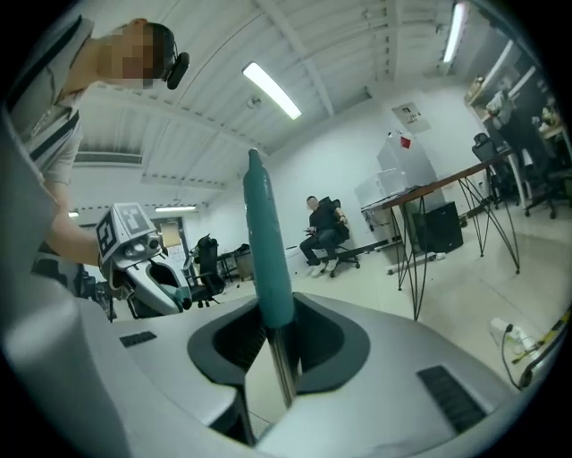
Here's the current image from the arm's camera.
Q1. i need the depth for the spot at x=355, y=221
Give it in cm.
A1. ~218.0 cm

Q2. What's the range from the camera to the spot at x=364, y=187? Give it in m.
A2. ~1.267 m

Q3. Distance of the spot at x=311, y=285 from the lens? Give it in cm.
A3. ~171.2 cm

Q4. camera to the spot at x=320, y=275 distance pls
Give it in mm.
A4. ~1960 mm

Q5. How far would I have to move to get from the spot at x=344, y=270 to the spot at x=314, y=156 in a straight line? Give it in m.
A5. ~2.125 m

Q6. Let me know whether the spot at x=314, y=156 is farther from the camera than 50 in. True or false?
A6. true

